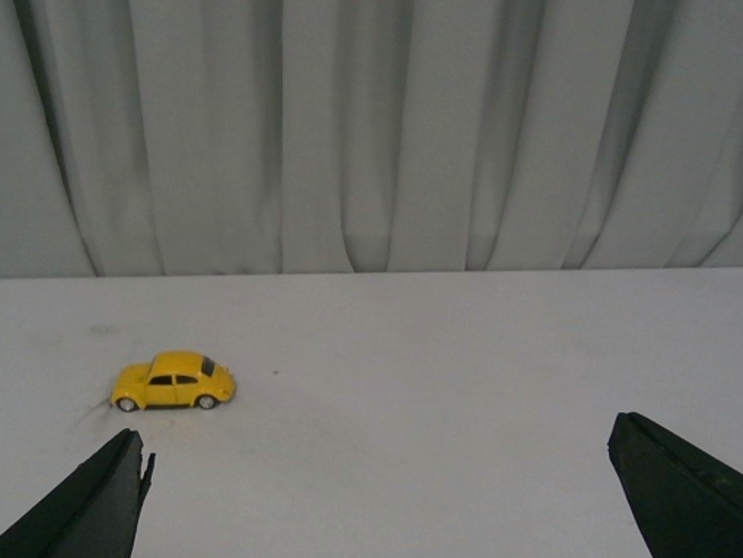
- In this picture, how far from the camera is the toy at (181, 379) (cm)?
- 46.6 cm from the camera.
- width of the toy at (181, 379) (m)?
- Around 0.046 m, I'd say.
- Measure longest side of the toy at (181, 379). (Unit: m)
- Around 0.096 m long.
